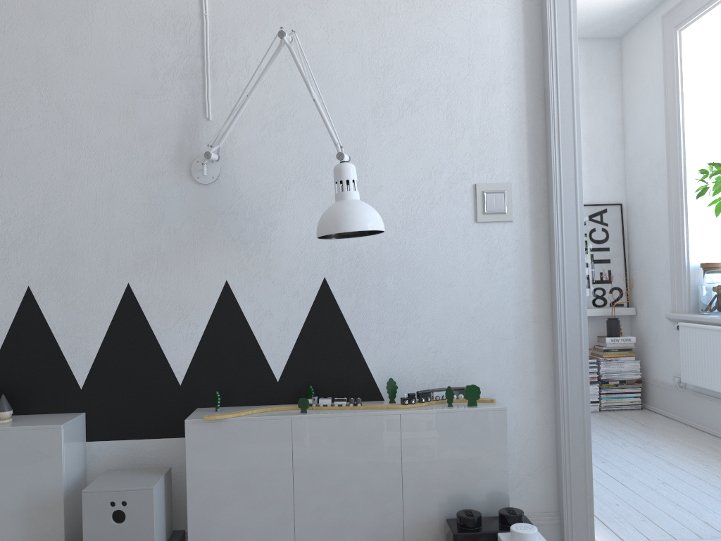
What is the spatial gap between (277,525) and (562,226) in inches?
51.1

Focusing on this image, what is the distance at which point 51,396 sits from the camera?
2.01 metres

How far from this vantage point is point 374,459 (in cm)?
188

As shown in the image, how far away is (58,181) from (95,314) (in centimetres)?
45

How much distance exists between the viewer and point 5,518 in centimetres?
182

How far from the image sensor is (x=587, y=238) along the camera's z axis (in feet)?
16.3

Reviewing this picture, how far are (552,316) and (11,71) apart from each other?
6.36 ft

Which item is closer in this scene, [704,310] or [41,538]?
[41,538]

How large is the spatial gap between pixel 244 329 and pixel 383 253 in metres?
0.52

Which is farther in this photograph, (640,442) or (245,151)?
(640,442)

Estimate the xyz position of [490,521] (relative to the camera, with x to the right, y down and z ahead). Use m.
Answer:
(0.38, 0.72, 1.84)

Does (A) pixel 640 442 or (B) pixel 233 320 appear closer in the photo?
(B) pixel 233 320

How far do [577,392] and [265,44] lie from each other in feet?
5.02

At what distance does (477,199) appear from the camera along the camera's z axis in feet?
6.82

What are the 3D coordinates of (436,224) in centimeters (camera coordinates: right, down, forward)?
(25, -17, 208)

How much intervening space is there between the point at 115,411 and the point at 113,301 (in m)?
0.35

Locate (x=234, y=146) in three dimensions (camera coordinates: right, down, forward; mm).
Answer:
(-412, -422, 2046)

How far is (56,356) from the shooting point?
2.01m

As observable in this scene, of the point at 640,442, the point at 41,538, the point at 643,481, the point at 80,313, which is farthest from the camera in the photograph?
the point at 640,442

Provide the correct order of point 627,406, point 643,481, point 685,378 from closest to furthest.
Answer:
point 643,481
point 685,378
point 627,406

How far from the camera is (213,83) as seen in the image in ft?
6.71

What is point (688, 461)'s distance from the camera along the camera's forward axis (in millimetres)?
3365

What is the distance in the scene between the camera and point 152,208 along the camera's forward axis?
2.03 meters
